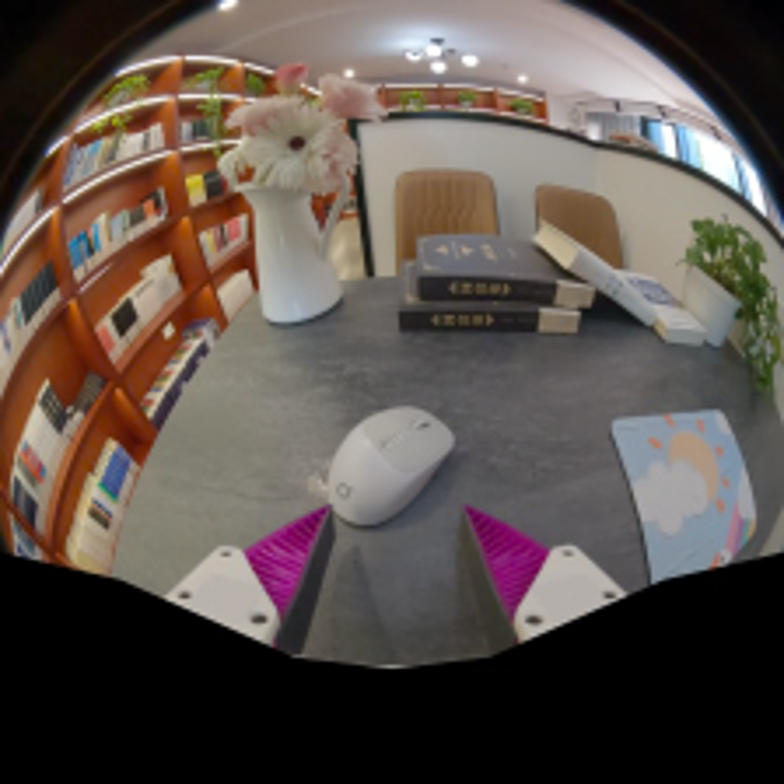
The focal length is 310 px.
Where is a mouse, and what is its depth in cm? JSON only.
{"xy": [390, 456], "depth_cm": 20.2}
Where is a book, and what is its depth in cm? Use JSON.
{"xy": [411, 313], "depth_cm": 35.2}
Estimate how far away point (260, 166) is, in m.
0.233
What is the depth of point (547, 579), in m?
0.077
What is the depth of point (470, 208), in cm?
102.8
